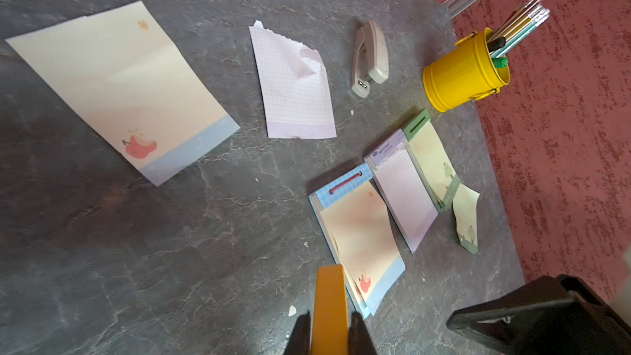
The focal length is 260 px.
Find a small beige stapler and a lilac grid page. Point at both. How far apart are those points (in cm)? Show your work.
Small beige stapler: at (371, 49), depth ≈ 35.2 cm
Lilac grid page: at (291, 71), depth ≈ 29.6 cm
Gap in the image plane ≈ 11.2 cm
Depth gap = 35.2 - 29.6 = 5.6 cm
Straight-line distance = sqrt(gap in the image plane^2 + depth gap^2) = sqrt(11.2^2 + 5.6^2) = 12.5 cm
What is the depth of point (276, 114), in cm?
27.5
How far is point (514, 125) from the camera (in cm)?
64.5
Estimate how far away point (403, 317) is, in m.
0.334
